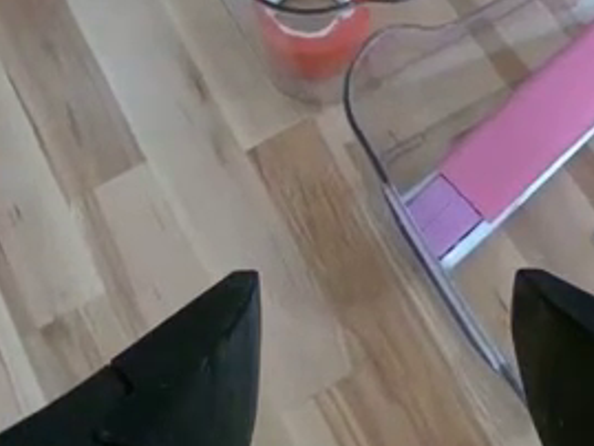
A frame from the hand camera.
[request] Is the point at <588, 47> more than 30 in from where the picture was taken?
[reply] No.
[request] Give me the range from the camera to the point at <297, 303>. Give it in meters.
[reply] 0.338 m.
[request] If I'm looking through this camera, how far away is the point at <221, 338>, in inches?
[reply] 3.3 in.
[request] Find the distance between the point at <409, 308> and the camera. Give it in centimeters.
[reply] 33.5 cm.
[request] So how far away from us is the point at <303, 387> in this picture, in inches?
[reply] 12.9 in.
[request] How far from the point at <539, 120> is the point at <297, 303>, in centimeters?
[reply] 13.6 cm.
